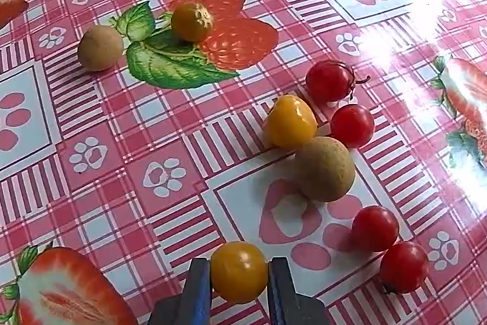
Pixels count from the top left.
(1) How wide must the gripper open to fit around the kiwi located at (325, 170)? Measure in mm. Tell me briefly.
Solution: Looks like 25 millimeters.
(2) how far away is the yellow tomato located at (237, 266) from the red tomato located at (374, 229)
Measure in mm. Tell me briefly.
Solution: Approximately 61 millimeters.
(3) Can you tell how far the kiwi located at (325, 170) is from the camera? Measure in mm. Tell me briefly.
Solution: The depth is 139 millimeters.
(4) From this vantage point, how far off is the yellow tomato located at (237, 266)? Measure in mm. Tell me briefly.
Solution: The depth is 114 millimeters.
